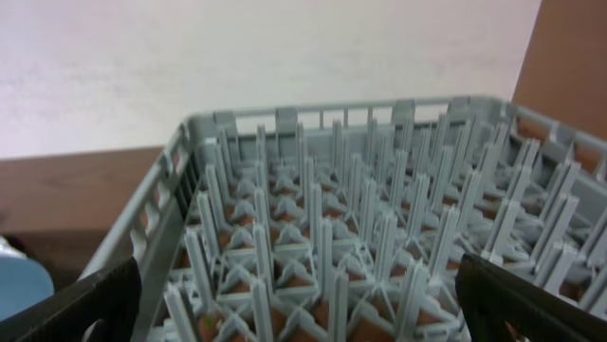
Question: Work out how far the surface at <159, 63> is from the surface at <547, 188>. In cm, please. No need to be exact. Spell it out.
Answer: Sixty-one centimetres.

Question: How far off is the surface at <82, 28> from whoever took this picture in cm? No need to be exact. Spell it out.
Answer: Forty-nine centimetres.

Question: How far from the surface at <78, 291> is the surface at <99, 40> in cm? No need to be exact. Spell it out.
Answer: Fifty-seven centimetres.

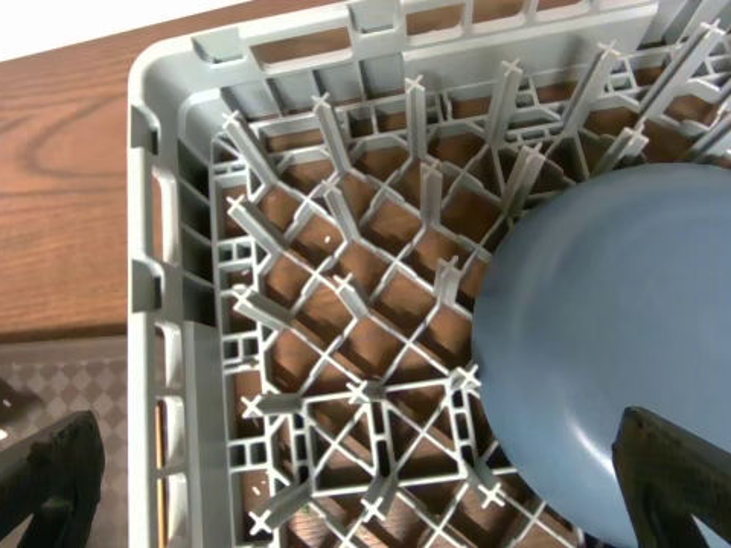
Question: Work out how far the surface at <178, 229> is from the surface at <488, 286>. In cm, please. No need to be exact. Spell it out.
Answer: Nineteen centimetres.

Question: How far off is the surface at <178, 229> from whoever took this picture in cm? No need to be exact. Spell it out.
Answer: Thirty centimetres.

Question: How far from the surface at <631, 175> is the surface at <172, 207> in cm? No need to be exact. Spell it out.
Answer: Twenty-six centimetres.

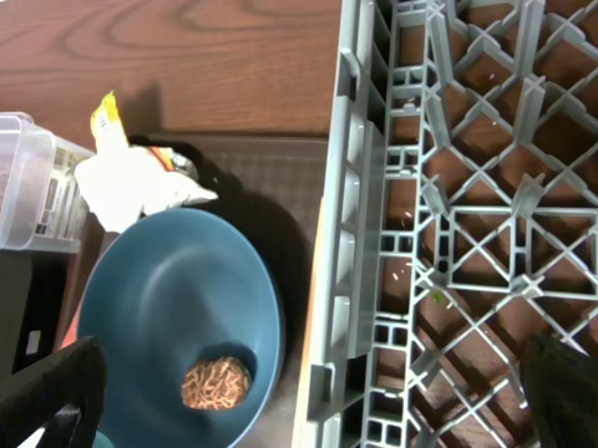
Question: Work out how far the surface at <569, 214> is from the surface at <76, 50>. In cm, please. No need to be exact. Spell it out.
Answer: Fifty-eight centimetres.

Question: How far off is the surface at <76, 50> from whoever took this picture in cm? No need to be exact. Spell it out.
Answer: Fifty-three centimetres.

Question: How far from the surface at <566, 372> is the surface at <439, 46> in cm? No need to be exact. Spell it out.
Answer: Twenty-four centimetres.

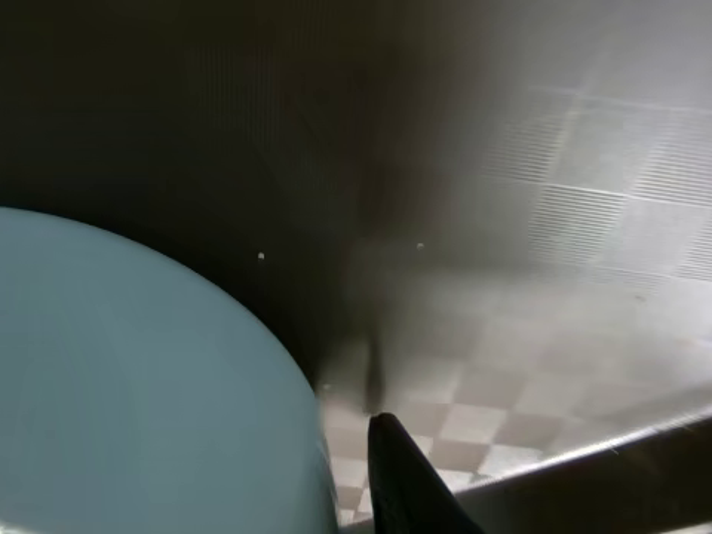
Question: Work out how far the surface at <690, 233> is from the surface at <574, 410>. In cm, please. No need to be exact. Spell it out.
Answer: Four centimetres.

Question: How far off is the surface at <40, 183> from whoever took this picture in cm? No need to be exact. Spell it out.
Answer: Seven centimetres.

Question: How far from the surface at <24, 260> is the surface at <373, 203> in cm? No need to be exact. Spell it out.
Answer: Five centimetres.

